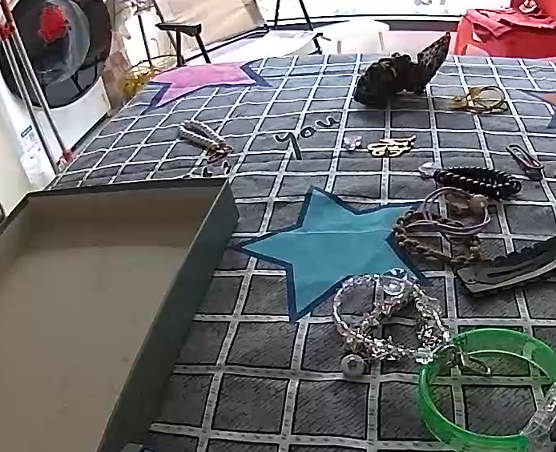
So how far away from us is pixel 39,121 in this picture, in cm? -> 127.5cm
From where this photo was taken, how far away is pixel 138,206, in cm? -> 38.5cm
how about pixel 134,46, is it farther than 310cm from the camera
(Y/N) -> N
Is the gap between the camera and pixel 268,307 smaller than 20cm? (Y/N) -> N
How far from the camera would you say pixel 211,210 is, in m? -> 0.331m
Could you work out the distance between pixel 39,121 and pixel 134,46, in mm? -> 1001mm
